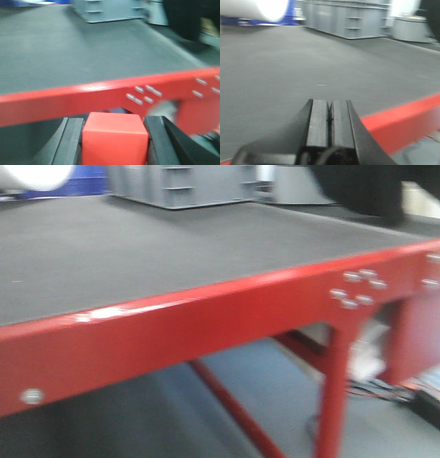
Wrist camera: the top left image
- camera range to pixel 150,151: 3.5 in
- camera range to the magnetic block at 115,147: 3.7 in
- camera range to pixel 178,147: 3.1 in
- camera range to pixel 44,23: 45.1 in
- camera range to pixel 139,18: 48.3 in
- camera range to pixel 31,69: 26.9 in
